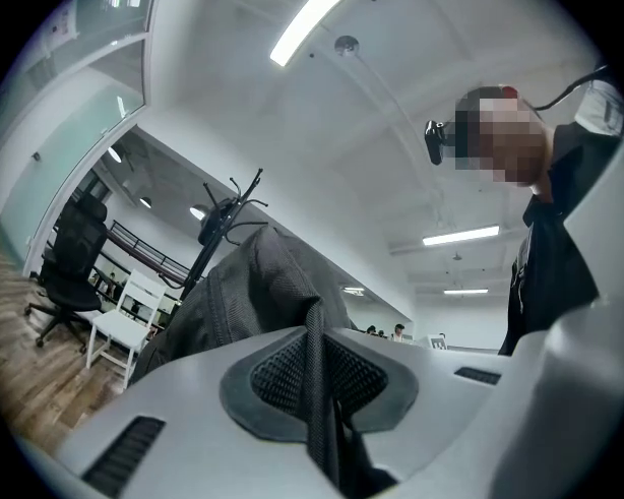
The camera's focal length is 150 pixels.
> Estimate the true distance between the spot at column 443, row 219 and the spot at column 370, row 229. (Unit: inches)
Roughly 61.7 inches
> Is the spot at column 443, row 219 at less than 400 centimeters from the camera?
Yes
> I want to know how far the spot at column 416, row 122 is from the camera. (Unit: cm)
Roughly 150.6 centimeters
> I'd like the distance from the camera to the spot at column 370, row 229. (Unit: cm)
Roughly 337.7 centimeters
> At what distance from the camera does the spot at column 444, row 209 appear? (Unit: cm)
Roughly 230.7 centimeters
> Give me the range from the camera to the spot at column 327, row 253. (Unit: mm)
Roughly 2489 millimeters
